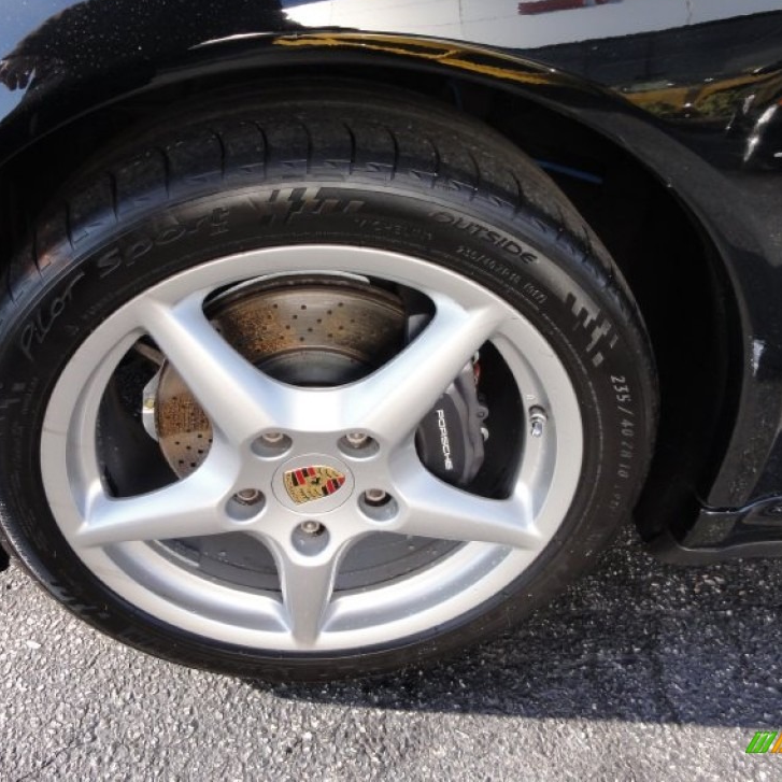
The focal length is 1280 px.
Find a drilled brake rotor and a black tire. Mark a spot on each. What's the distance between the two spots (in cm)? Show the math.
Drilled brake rotor: at (285, 347), depth ≈ 121.3 cm
Black tire: at (271, 205), depth ≈ 103.5 cm
Gap in the image plane ≈ 11.1 cm
Depth gap = 121.3 - 103.5 = 17.8 cm
Total distance = sqrt(gap in the image plane^2 + depth gap^2) = sqrt(11.1^2 + 17.8^2) = 21.0 cm
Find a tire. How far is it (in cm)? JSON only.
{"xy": [310, 387], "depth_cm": 120.3}
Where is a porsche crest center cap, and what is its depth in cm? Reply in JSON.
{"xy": [312, 484], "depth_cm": 118.4}
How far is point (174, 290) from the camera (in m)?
1.073
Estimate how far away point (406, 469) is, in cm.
119.0
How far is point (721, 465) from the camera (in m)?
1.183
